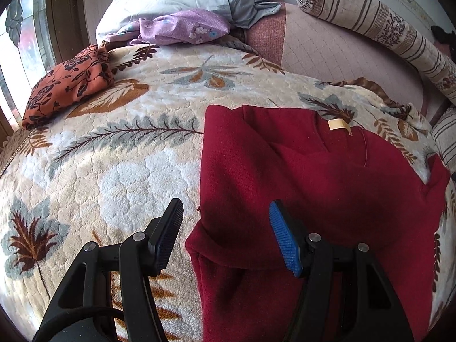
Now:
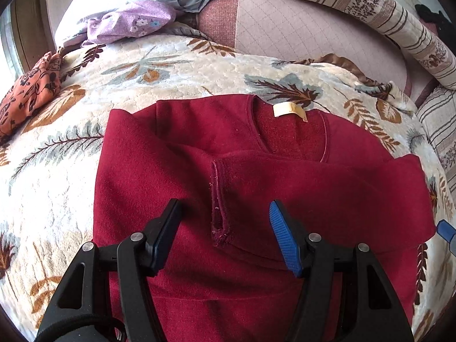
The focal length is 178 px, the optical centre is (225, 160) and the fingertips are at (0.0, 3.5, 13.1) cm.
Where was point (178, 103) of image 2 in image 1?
[260, 109]
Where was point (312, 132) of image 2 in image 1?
[356, 144]
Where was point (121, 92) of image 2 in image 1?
[193, 93]
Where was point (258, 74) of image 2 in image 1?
[307, 93]
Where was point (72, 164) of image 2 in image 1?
[150, 153]
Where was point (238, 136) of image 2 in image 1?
[310, 142]
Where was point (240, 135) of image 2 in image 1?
[311, 141]
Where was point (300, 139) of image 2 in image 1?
[349, 149]
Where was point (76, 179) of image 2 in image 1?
[157, 167]
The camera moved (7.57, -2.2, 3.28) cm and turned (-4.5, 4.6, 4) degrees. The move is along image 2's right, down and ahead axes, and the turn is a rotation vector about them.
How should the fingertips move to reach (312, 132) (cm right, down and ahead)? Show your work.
Same point in image 1: (356, 144)
Lens distortion: too large to triangulate
Depth ≈ 20.2 cm
Right of the camera ≈ 11.0 cm
Down from the camera ≈ -3.5 cm
Offset = (right, down, depth) − fingertips = (11.0, -3.5, 20.2) − (0.0, 3.5, 13.1) = (11.0, -7.0, 7.1) cm
Between the fingers? no
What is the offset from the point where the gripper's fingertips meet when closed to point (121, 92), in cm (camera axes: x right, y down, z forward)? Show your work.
Same point in image 1: (193, 93)
Lens distortion: too large to triangulate
Depth ≈ 22.0 cm
Right of the camera ≈ -15.6 cm
Down from the camera ≈ -10.2 cm
Offset = (right, down, depth) − fingertips = (-15.6, -10.2, 22.0) − (0.0, 3.5, 13.1) = (-15.6, -13.7, 8.9) cm
Between the fingers? no
